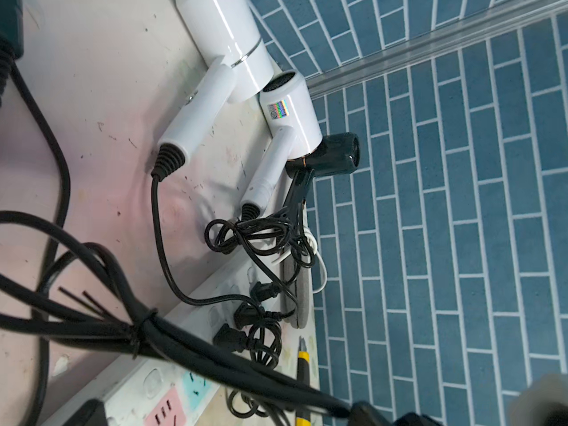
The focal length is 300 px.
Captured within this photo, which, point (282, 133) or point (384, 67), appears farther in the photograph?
point (384, 67)

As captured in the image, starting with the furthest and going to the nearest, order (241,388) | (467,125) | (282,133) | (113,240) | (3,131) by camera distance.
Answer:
(467,125), (282,133), (113,240), (3,131), (241,388)

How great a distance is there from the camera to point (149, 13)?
266 millimetres

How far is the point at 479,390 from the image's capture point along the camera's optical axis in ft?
1.954

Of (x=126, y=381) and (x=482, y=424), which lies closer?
(x=126, y=381)

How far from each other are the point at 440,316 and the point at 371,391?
20.1 centimetres

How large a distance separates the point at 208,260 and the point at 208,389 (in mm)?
118

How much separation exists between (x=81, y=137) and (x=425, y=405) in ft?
2.349

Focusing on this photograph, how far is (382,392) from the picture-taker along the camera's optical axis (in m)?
0.647

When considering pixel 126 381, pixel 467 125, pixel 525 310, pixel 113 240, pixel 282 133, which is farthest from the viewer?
pixel 467 125

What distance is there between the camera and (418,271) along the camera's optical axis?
642 mm

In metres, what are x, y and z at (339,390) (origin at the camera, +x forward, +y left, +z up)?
(0.675, -0.116, -0.369)

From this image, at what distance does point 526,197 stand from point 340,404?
2.069 feet

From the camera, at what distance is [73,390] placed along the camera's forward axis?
0.162m

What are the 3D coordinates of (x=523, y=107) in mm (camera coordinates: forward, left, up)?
(611, -392, 164)

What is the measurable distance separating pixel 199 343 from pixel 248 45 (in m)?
0.304

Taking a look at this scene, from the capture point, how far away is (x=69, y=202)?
17.4 centimetres

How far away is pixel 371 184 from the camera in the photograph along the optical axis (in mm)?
683

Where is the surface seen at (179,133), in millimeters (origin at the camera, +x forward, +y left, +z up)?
(247, 91, 63)

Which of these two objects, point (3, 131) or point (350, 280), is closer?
point (3, 131)

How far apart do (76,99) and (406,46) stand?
0.625 metres

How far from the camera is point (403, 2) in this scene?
54.0 centimetres

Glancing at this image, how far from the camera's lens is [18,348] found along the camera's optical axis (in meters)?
0.137
